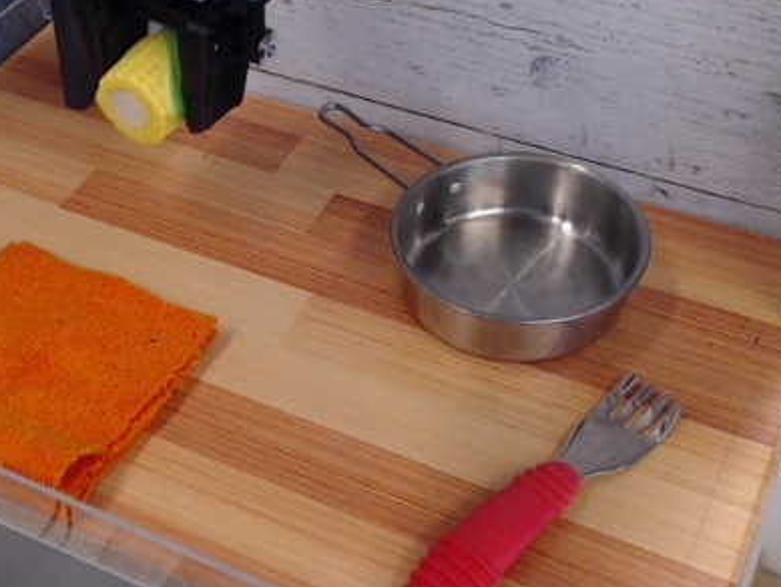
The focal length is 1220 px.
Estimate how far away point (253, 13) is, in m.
0.433
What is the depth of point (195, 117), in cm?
47.1
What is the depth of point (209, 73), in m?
0.450
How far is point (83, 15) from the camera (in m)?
0.473
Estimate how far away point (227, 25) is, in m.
0.444
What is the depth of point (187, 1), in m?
0.456
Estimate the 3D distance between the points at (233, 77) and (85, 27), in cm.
6.1
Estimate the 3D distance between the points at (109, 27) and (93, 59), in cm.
1.6
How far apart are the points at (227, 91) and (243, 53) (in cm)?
3.7
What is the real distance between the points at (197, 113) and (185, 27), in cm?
3.7
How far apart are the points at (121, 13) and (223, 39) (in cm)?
6.4
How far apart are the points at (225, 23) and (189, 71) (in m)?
0.024
